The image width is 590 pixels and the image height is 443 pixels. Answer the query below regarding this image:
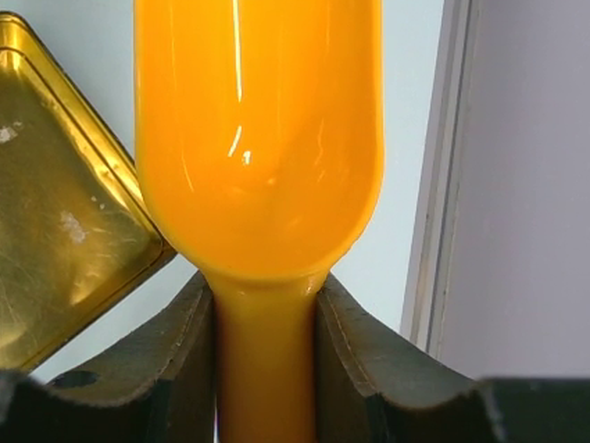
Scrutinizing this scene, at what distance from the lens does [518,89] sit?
0.524 m

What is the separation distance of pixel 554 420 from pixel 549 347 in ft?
1.407

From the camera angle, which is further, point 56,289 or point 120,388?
point 56,289

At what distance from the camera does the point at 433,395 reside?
0.067 metres

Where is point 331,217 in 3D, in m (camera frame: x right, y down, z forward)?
(0.008, -0.001, 0.115)

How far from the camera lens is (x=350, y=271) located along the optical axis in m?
0.440

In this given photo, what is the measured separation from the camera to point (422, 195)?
50.6 cm

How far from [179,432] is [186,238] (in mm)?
46

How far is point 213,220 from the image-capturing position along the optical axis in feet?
0.374

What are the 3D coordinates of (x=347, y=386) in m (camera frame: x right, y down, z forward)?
(0.007, 0.022, 0.072)

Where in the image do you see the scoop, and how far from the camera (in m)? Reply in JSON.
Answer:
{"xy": [258, 129], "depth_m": 0.118}

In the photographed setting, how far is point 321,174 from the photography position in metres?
0.117

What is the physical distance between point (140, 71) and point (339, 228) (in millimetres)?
55

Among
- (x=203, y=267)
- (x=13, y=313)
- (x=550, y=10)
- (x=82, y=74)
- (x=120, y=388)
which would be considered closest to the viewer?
(x=120, y=388)

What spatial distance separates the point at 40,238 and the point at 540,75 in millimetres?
443

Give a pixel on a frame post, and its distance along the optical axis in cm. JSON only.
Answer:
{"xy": [444, 115], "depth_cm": 54.2}

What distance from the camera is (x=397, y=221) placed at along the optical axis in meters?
0.468

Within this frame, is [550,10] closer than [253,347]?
No

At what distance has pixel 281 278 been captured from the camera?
11.0 centimetres
